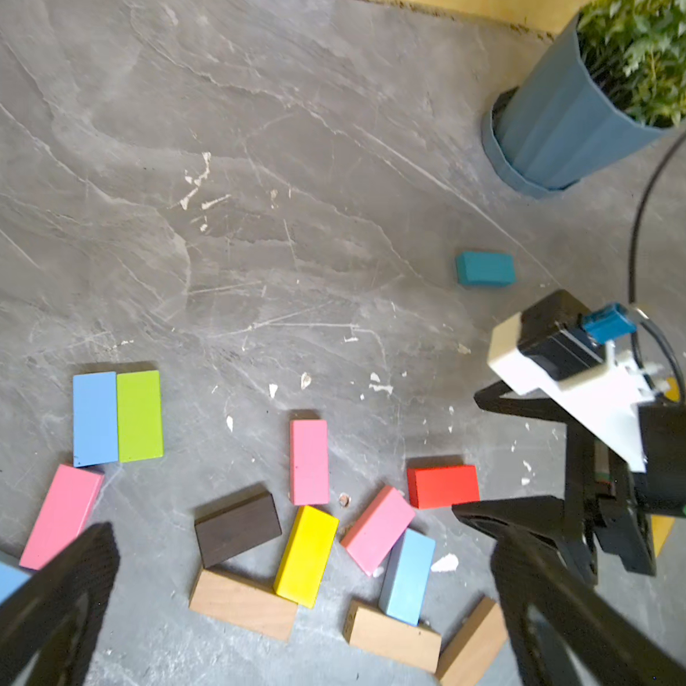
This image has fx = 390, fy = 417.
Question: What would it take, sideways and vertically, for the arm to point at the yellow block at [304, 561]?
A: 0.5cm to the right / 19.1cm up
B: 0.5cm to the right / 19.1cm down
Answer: B

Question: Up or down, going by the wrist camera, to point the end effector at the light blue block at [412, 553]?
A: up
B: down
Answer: B

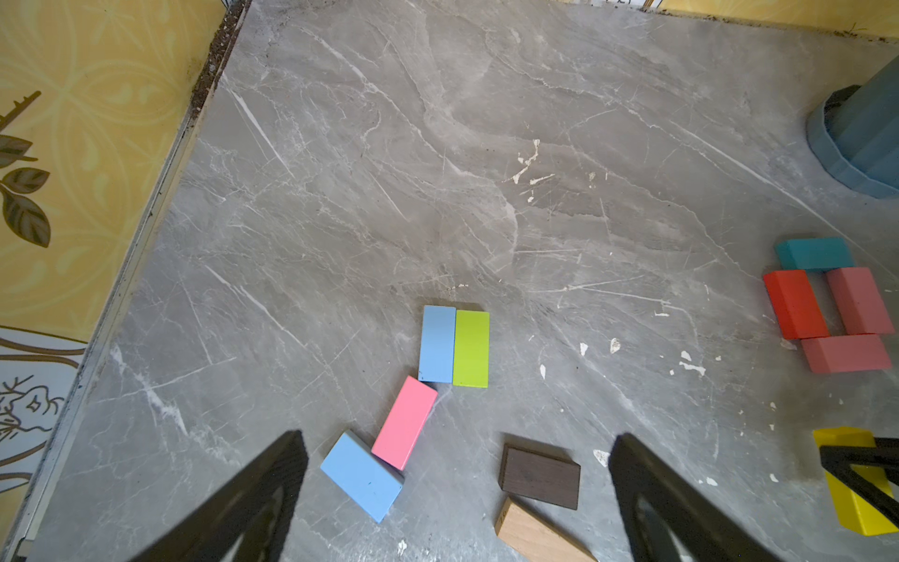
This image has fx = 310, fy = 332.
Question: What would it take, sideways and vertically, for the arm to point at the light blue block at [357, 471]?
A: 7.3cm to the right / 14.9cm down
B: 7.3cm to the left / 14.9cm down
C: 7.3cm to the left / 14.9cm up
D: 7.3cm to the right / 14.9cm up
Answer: B

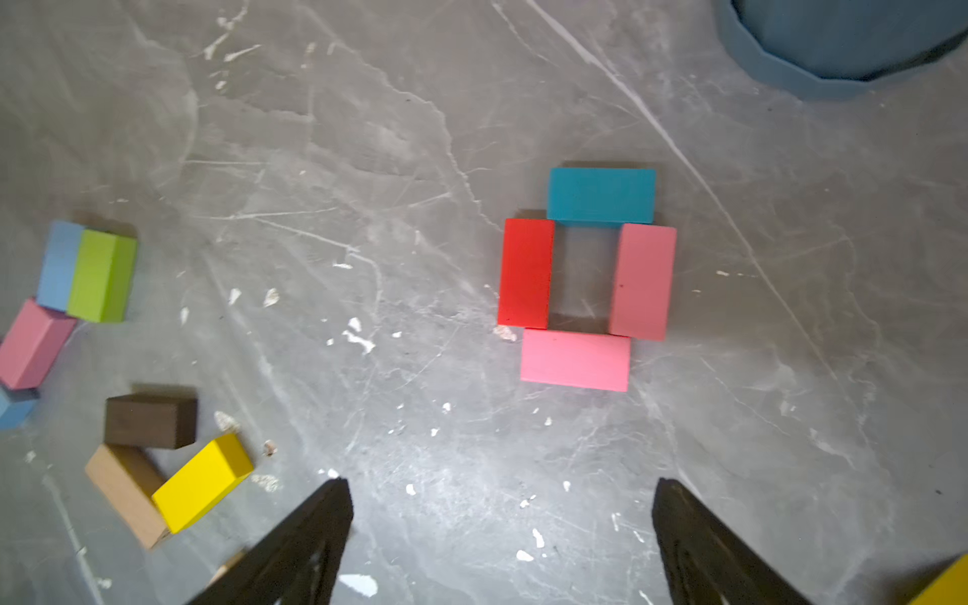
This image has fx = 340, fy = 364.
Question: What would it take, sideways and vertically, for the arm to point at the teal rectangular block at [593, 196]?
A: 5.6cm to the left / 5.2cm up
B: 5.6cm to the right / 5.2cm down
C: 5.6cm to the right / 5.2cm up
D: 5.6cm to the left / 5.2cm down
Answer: C

